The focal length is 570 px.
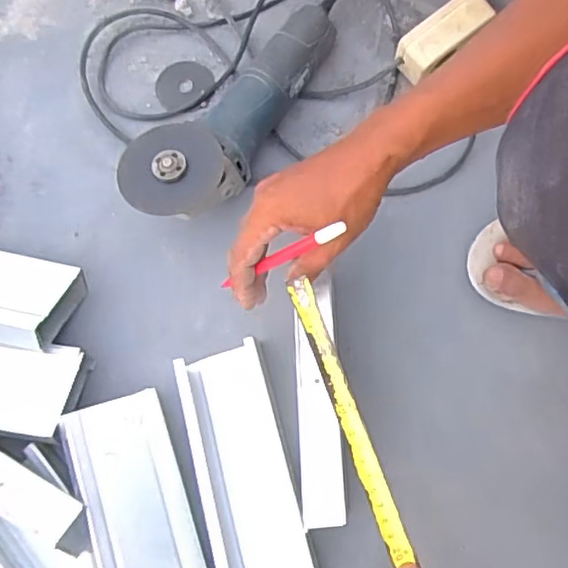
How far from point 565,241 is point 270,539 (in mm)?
436

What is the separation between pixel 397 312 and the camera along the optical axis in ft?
1.802

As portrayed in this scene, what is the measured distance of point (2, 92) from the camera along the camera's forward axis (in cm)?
66.5

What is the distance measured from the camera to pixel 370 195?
406 millimetres

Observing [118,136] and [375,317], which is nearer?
[375,317]

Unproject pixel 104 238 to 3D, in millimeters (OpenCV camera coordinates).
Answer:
(-177, -48, 608)

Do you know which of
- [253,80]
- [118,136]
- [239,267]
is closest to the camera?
[239,267]

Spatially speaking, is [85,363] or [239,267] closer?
[239,267]

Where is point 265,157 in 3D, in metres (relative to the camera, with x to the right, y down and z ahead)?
(-0.018, -0.135, 0.608)

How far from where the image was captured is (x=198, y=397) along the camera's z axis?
1.873 feet

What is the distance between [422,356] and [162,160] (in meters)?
0.298

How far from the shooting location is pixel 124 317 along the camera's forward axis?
0.585m

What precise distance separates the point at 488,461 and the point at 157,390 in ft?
1.032

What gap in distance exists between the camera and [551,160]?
0.558 ft

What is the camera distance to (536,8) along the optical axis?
34.1cm

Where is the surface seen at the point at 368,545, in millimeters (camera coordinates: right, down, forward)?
(76, 225, 510)

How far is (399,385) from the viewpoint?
548 millimetres

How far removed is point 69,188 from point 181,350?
0.216m

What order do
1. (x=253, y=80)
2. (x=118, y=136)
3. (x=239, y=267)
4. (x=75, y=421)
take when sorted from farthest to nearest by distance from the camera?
(x=118, y=136) > (x=253, y=80) > (x=75, y=421) > (x=239, y=267)

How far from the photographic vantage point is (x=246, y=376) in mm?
557

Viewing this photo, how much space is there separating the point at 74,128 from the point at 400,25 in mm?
380

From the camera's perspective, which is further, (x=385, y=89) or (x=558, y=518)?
(x=385, y=89)
